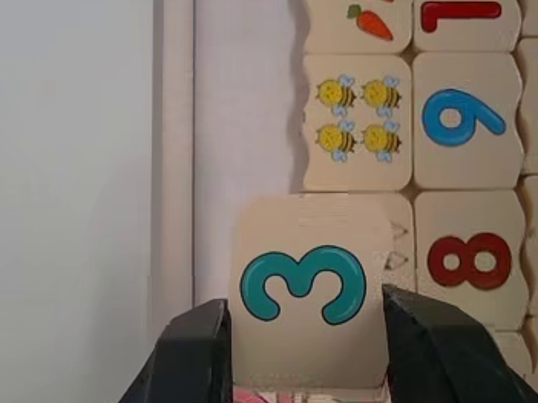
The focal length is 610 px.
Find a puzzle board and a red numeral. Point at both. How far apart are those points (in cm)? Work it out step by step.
Puzzle board: pixel (244, 150), depth ≈ 15.7 cm
Red numeral: pixel (445, 247), depth ≈ 15.4 cm
Difference in the image plane ≈ 5.7 cm
Depth difference = 15.7 - 15.4 = 0.3 cm
Straight-line distance = √(difference in the image plane² + depth difference²) = √(5.7² + 0.3²) = 5.7 cm
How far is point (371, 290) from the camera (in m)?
0.099
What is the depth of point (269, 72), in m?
0.159
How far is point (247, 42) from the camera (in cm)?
16.0
